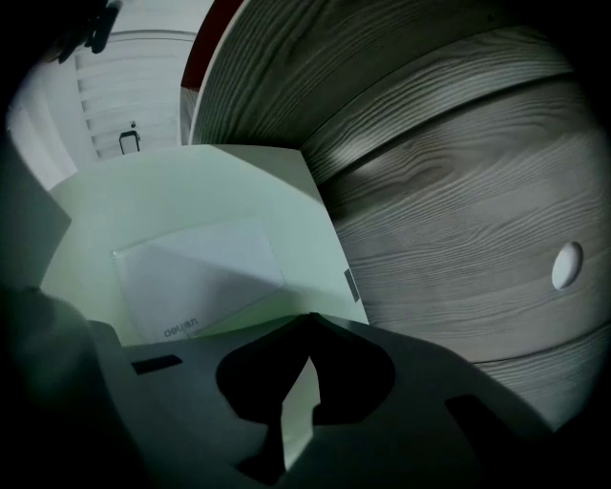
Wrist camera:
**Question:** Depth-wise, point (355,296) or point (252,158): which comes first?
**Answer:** point (252,158)

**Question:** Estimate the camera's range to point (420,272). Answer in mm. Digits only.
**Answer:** 122

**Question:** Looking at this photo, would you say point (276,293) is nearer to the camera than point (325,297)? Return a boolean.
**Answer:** true

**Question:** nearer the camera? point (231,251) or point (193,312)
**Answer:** point (193,312)

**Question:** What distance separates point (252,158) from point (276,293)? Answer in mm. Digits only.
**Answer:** 120

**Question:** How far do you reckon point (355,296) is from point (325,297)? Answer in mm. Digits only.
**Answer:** 41

